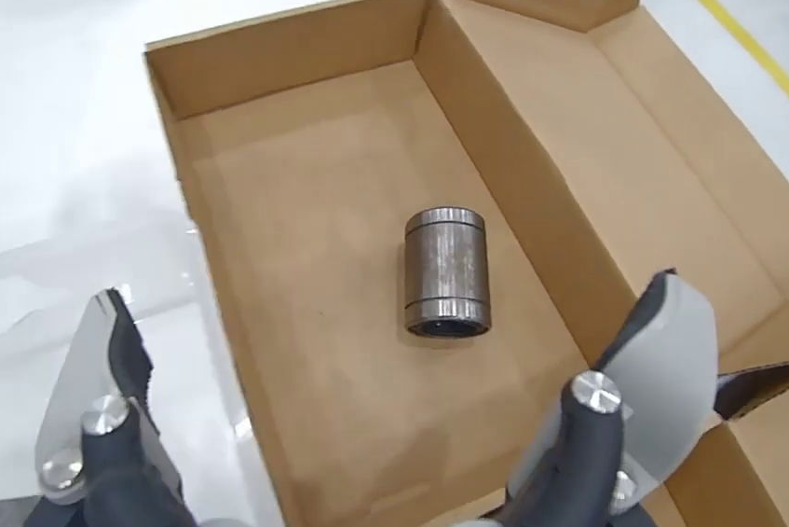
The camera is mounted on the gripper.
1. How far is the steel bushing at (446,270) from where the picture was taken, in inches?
10.0
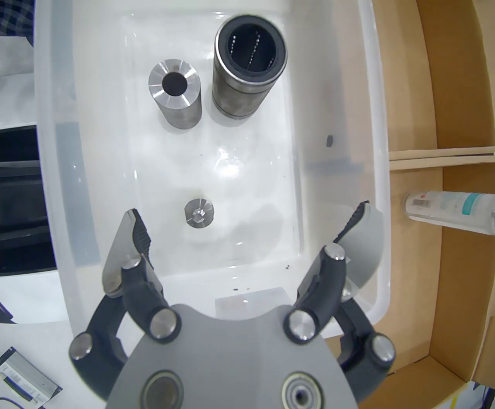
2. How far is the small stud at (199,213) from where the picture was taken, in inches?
5.9
